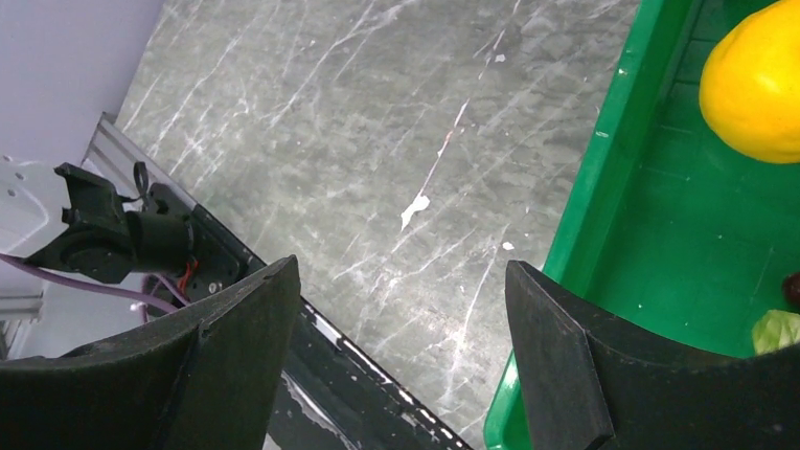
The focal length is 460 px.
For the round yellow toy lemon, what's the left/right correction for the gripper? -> Something like 16.2 centimeters to the right.
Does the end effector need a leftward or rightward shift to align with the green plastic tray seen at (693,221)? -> I'm going with right.
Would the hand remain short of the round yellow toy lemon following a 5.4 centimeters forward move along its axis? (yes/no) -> yes
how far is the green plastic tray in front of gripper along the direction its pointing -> The green plastic tray: 8.4 centimeters.
